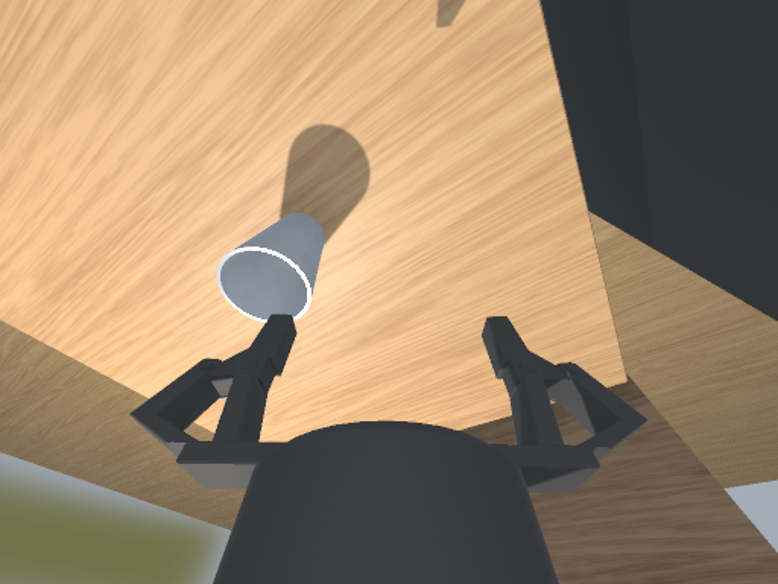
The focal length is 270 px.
lateral delta fingertips to the cup
In cm, please. Reply in plain English.
13 cm left, more or less.
Please say whether the spot at [303, 384] lies to the right of the robot's hand. (yes/no)
no
How far past the fingertips, in the pointing direction, is the cup, in cm? Reply in plain English.
Approximately 14 cm.
Relative distance to fingertips: is the spot at [550, 174] or the spot at [335, 126] closer? Reply in plain English.
Go with the spot at [335, 126].
